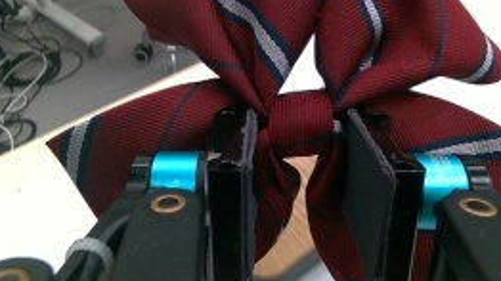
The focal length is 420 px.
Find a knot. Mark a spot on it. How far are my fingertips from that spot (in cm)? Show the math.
Where the fingertips would meet: pixel (296, 141), depth ≈ 11.2 cm
Knot: pixel (301, 111), depth ≈ 9.2 cm
Ahead = object depth - fingertip depth = 9.2 - 11.2 = -2.0 cm
Right of the fingertips ≈ -0.1 cm
Down from the fingertips ≈ -0.8 cm
Straight-line distance = √(ahead² + right² + down²) = √((-2.0)² + (-0.1)² + (-0.8)²) = 2.2 cm
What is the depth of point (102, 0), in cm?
179.1
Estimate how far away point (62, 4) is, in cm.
179.4
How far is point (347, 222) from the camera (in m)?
0.094
